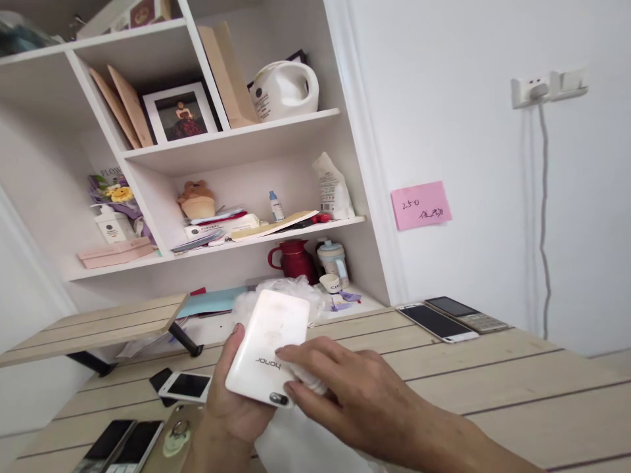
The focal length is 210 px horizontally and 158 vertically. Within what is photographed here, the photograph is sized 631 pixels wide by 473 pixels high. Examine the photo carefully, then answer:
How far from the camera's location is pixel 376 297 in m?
0.752

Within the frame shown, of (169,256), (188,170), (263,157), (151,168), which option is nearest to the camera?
(169,256)

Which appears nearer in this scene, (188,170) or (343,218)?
(343,218)

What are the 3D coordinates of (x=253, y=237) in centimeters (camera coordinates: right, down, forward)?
(-16.4, 0.5, 54.9)

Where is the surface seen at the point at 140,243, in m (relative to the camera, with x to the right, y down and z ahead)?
(-0.550, 0.033, 0.546)

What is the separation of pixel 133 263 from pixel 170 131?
508 millimetres

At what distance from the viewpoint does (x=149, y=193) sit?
47.8 centimetres

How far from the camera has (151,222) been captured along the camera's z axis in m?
0.448

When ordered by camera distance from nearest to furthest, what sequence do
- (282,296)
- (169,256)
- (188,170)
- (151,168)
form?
(282,296)
(169,256)
(151,168)
(188,170)

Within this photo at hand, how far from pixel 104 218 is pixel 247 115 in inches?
25.68

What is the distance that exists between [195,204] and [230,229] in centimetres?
17.5

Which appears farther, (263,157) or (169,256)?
(263,157)

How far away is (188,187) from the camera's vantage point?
70.8cm

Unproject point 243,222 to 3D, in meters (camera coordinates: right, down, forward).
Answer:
(-0.249, -0.065, 0.704)

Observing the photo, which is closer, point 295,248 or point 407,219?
point 407,219

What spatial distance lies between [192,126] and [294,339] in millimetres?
683

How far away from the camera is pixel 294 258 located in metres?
0.847

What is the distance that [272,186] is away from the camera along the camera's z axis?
843 mm

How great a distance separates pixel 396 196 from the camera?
0.601 metres

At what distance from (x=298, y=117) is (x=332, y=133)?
0.133 meters

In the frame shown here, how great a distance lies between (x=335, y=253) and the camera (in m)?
0.812

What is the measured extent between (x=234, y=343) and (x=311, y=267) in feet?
2.102

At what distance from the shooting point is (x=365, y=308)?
0.699m
